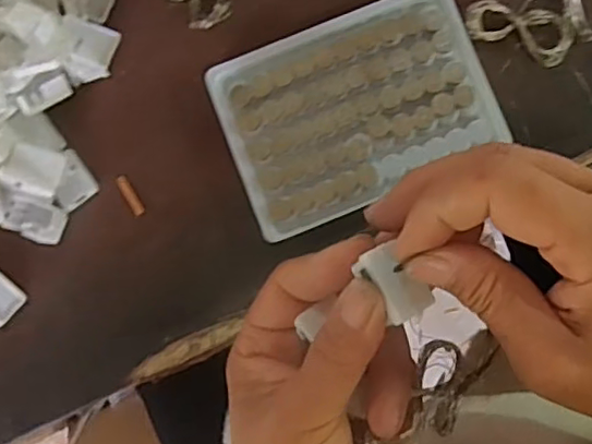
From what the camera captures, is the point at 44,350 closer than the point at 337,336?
No

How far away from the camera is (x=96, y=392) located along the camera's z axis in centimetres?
34.3

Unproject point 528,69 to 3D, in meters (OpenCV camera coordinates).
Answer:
(0.117, -0.077, 0.316)

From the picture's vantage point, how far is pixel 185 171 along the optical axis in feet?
1.11

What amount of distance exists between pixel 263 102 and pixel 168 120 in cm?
5.0

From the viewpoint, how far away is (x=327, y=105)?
326 millimetres

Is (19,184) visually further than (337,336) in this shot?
Yes

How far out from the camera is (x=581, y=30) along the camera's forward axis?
305 mm

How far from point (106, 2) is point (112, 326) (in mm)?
166

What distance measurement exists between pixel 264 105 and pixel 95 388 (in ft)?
0.54

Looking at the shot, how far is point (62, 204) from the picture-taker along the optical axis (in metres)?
0.34

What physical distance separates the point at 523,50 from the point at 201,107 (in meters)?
0.17

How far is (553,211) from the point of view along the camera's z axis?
0.18 meters

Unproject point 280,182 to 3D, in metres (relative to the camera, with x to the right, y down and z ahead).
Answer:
(-0.007, -0.020, 0.328)

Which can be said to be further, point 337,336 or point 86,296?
point 86,296

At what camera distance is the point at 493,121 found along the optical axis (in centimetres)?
31.6

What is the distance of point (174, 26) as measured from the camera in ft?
1.12

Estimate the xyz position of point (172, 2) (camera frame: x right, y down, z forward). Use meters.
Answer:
(-0.063, -0.114, 0.343)

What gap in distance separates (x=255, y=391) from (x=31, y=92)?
189 millimetres

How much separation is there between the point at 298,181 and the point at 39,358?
0.519ft

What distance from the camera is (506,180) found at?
0.19 m
